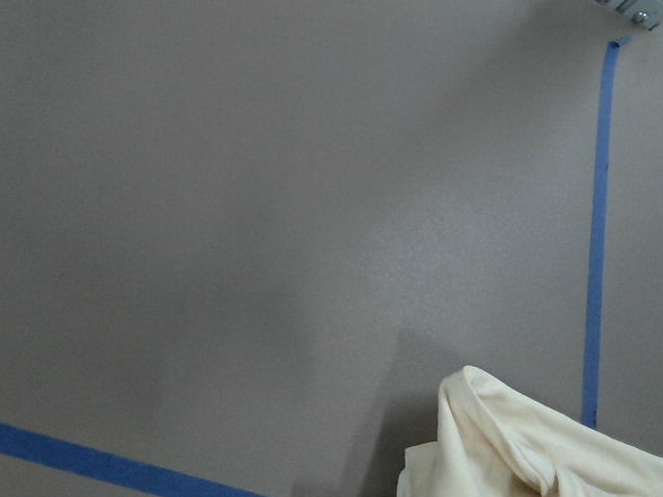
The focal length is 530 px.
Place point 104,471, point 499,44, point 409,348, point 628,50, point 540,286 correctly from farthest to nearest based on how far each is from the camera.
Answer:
point 628,50 > point 499,44 > point 540,286 > point 409,348 > point 104,471

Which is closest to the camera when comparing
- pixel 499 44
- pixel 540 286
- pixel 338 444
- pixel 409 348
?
pixel 338 444

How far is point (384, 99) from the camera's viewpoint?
0.302 meters

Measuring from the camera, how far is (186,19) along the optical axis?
0.277 m

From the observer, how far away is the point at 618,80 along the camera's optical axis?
37.1cm

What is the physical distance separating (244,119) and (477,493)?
0.687 feet

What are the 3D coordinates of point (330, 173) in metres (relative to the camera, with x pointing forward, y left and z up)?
(0.275, 0.001, 0.039)

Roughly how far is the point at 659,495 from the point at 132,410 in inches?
10.29

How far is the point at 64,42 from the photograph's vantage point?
0.826ft

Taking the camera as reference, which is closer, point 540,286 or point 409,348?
point 409,348

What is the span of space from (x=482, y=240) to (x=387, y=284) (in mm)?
66

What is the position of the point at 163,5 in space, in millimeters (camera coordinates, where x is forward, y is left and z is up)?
(276, 88, 128)

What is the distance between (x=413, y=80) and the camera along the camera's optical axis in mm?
313

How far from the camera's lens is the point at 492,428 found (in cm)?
24.5

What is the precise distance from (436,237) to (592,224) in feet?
0.355

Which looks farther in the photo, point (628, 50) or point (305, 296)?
point (628, 50)

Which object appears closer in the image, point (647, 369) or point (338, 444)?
point (338, 444)

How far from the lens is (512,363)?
0.898 ft

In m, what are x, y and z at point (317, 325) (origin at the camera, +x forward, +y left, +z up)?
(0.246, 0.006, -0.036)

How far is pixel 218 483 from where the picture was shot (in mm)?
211

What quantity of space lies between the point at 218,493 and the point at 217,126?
16.9 centimetres

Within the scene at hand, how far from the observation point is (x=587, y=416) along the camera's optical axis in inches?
10.98

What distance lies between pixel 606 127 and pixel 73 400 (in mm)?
350
